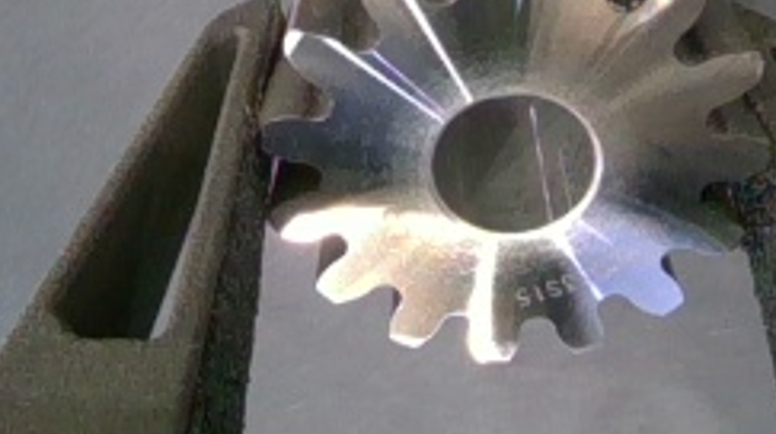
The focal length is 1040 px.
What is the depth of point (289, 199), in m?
0.103
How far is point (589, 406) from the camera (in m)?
0.217
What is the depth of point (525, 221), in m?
0.104
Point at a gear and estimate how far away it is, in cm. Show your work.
Location: (512, 135)
Endpoints: (262, 138), (761, 61)
Apparent span = sqrt((761 - 262)**2 + (138 - 61)**2) = 505 px
Physical span ~ 4.7 cm
Depth = focal length * physical span / apparent span = 1040 * 4.7 / 505 = 9.7 cm
